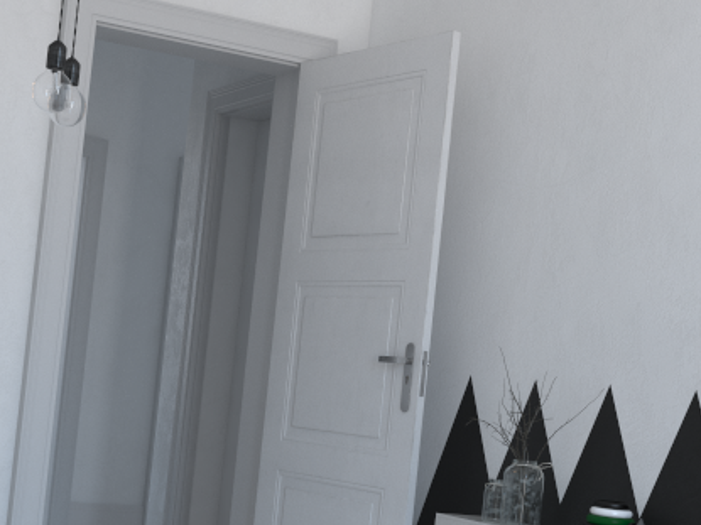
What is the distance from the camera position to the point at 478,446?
4529 millimetres

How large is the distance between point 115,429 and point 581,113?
4.38 m

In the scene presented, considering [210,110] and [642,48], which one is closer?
[642,48]

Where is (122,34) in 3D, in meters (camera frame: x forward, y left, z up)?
(4.97, 0.76, 0.76)

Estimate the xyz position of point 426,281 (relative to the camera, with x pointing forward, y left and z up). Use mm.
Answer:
(4541, -224, -57)

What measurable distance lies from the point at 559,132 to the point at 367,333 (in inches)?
34.0

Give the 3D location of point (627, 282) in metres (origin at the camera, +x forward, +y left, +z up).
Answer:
(4.07, -0.73, -0.06)

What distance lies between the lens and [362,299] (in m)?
4.77

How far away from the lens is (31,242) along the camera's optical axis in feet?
15.6

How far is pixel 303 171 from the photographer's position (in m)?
5.11

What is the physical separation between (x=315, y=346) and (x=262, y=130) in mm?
1643

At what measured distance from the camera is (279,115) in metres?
5.36

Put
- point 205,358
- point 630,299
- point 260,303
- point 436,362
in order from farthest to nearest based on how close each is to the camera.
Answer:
1. point 205,358
2. point 260,303
3. point 436,362
4. point 630,299

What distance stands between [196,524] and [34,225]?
191 centimetres

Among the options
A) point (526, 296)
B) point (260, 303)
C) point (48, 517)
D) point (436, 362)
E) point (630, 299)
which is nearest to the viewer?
point (630, 299)

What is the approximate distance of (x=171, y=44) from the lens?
5.06m

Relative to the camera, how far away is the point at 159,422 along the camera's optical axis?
6.55 m

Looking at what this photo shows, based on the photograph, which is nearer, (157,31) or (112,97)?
(157,31)

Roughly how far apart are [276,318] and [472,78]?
1.04 m

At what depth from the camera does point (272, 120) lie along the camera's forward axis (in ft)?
17.7

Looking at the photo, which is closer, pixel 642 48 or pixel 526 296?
pixel 642 48

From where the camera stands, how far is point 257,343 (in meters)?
5.28

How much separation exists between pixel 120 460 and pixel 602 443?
4.47 m
